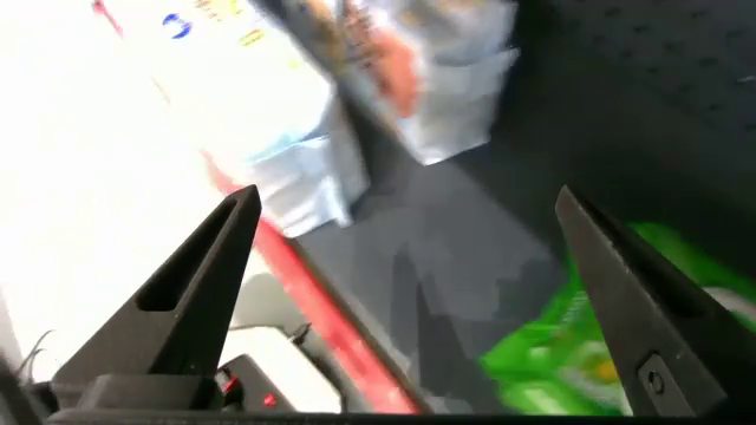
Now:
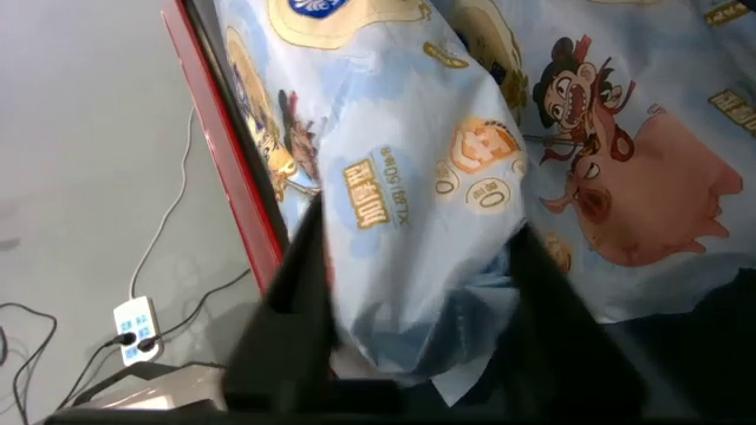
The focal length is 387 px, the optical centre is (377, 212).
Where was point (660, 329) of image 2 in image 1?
[473, 158]
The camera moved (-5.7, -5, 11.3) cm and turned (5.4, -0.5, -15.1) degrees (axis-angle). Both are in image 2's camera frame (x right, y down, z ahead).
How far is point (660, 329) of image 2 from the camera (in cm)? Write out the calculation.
Match in image 1: (473, 158)
Lens distortion: small
Corrected for the turn = (473, 158) rotated by (-5.4, 0.5, 15.1) degrees = (482, 221)
Disparity in x = 482 - 660 = -178 px
Pixels from centre = 482 - 377 = 105 px
Depth = (focal length * move right - pixels from centre * move ahead) / disparity = (387 * (-5.7) - 105 * 11.3) / (-178) = (-2205.9 - 1186.5) / (-178) = -3392.4 / (-178) = 19.1 cm
